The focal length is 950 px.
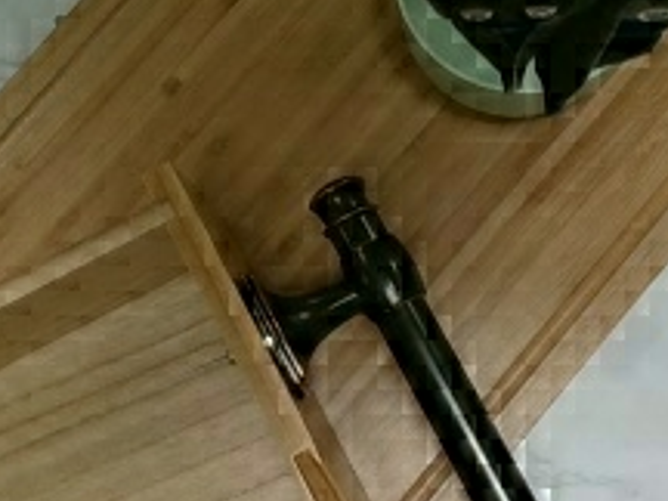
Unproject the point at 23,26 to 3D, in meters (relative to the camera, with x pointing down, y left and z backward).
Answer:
(-0.115, 0.159, -0.494)

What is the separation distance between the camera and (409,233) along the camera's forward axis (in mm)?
444

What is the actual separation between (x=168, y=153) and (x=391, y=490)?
0.623ft

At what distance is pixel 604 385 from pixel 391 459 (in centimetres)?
10.6

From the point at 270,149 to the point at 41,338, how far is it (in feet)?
0.444

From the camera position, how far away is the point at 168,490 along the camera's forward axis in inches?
16.53

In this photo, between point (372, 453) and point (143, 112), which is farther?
point (143, 112)

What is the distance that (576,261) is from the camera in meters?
0.436

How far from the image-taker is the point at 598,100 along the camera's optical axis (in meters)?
0.447

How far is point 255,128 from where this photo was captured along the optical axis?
0.459 m

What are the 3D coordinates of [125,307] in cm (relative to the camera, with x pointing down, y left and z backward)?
(2.6, 9.4, -43.2)

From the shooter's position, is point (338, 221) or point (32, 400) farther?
point (32, 400)

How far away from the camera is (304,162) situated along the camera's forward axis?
17.90 inches

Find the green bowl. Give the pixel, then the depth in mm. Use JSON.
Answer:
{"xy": [449, 66], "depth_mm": 399}

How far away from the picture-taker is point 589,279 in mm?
434

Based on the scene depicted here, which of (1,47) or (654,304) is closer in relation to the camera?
(654,304)

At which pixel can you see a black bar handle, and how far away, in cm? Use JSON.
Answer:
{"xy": [428, 344], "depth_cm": 37.0}

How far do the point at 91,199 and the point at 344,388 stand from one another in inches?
5.94

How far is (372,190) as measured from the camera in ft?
1.475
